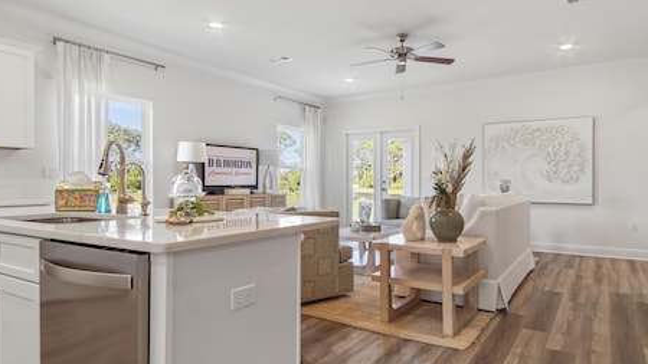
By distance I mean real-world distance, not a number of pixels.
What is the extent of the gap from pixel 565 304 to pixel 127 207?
3.51m

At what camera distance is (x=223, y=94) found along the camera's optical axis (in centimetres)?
637

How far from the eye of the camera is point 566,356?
2630 millimetres

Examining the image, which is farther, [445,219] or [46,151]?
[46,151]

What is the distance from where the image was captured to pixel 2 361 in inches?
78.1

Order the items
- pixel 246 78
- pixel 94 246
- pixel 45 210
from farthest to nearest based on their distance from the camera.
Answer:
pixel 246 78, pixel 45 210, pixel 94 246

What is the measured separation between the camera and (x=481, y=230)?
366 cm

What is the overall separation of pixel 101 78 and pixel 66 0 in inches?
38.4

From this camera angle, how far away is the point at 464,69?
6.06m

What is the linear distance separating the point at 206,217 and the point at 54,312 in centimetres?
64

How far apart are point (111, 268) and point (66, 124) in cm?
365

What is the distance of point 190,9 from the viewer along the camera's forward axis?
4.02 meters

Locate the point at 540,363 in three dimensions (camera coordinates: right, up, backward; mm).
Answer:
(1297, -1076, -2545)

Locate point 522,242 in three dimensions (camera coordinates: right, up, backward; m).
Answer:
(2.16, -0.65, -4.57)

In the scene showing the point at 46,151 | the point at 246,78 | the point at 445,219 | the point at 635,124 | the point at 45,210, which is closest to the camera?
the point at 45,210

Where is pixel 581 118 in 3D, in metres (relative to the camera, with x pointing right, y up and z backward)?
(3.66, 0.90, -5.80)

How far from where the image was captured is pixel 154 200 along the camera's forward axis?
5.37 meters

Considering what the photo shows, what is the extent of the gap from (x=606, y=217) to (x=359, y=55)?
406 centimetres

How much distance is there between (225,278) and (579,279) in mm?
4315

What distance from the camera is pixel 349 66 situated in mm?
5992

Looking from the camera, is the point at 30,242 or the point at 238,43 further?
the point at 238,43

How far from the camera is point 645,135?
17.7 ft
